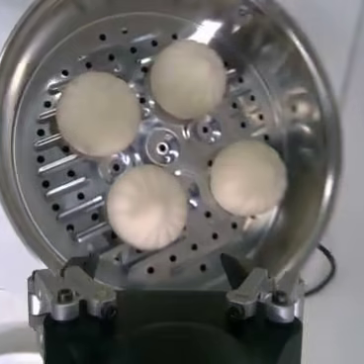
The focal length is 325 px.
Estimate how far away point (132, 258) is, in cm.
30.9
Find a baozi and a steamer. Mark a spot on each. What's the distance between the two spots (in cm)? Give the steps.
Baozi: at (145, 205), depth ≈ 26.8 cm
Steamer: at (14, 80), depth ≈ 25.2 cm
Difference across the image ≈ 14.2 cm
Depth difference = 26.8 - 25.2 = 1.6 cm
Distance = sqrt(difference across the image^2 + depth difference^2) = sqrt(14.2^2 + 1.6^2) = 14.3 cm
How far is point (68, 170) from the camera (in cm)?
30.2
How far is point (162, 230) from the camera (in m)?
0.269
